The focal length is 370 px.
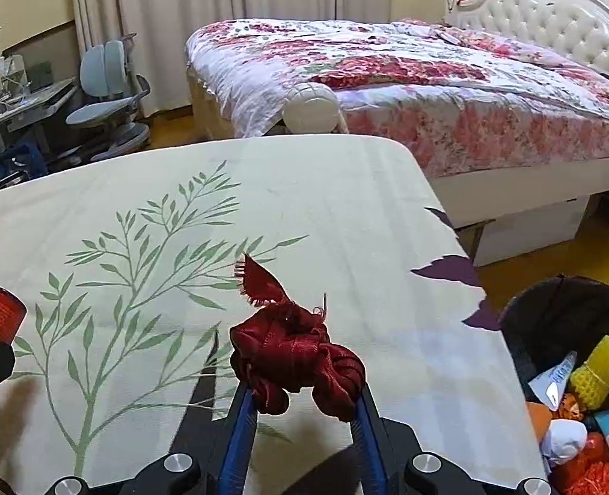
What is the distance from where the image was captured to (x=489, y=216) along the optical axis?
95.5 centimetres

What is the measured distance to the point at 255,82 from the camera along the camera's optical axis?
0.666 metres

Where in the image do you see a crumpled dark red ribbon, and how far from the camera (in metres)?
[297, 359], 0.108 metres

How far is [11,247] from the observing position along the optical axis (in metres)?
0.266

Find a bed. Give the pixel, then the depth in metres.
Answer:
[419,78], 0.698 metres

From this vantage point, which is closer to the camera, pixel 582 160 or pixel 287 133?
pixel 287 133

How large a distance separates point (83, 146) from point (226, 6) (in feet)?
4.761

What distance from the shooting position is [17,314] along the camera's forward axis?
0.465 ft

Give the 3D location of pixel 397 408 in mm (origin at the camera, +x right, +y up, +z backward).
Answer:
(40, -68, -146)

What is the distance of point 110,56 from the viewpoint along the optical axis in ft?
6.363

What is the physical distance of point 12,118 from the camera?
1.506 m

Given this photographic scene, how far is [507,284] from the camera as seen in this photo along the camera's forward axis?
3.594ft

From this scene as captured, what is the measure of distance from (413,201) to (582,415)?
0.284 meters

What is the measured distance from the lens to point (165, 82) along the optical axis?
2.506m

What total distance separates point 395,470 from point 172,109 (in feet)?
9.939

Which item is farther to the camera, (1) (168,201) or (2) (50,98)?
(2) (50,98)

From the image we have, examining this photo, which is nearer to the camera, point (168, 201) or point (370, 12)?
point (168, 201)

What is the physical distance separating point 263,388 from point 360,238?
151 millimetres

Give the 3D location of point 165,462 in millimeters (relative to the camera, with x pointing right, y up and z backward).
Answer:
(-31, -47, -68)
